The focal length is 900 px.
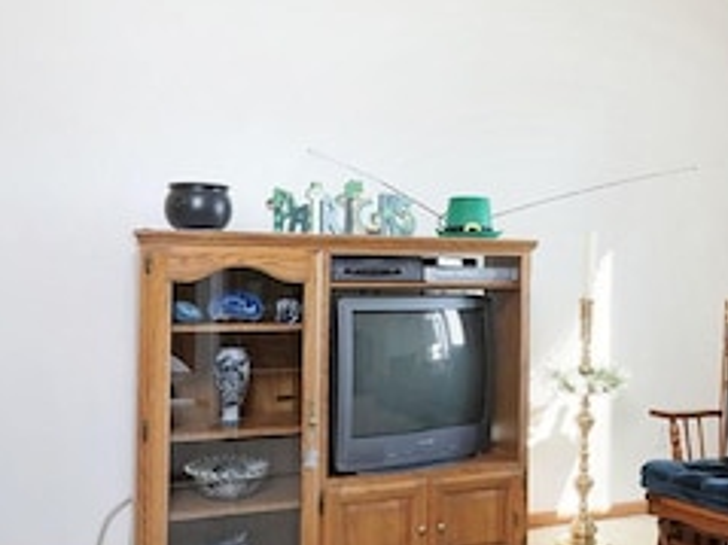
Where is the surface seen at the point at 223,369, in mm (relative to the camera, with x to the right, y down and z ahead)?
(-469, 347, 3394)

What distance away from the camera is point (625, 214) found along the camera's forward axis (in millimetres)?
4328

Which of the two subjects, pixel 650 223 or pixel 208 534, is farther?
pixel 650 223

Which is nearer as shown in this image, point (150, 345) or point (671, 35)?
point (150, 345)

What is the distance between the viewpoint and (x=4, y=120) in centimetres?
362

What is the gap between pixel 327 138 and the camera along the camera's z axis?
3.92 metres

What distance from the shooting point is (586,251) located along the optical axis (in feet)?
13.6

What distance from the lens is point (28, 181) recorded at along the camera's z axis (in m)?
3.65

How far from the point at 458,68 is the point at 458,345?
4.36 feet

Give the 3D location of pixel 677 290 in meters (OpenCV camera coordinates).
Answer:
(1.61, 0.10, 4.40)

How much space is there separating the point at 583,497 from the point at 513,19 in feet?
7.29

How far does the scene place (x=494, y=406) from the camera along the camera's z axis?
147 inches

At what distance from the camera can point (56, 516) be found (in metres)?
3.72

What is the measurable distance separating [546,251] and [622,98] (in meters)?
0.88

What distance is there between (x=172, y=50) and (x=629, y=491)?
115 inches

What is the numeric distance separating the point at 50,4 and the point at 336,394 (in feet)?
5.98

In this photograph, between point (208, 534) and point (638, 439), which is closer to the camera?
point (208, 534)

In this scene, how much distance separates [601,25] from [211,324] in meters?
2.38

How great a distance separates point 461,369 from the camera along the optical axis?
3.58 metres

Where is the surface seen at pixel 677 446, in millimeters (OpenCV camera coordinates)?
(1298, 717, 3560)

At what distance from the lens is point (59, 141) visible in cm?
367
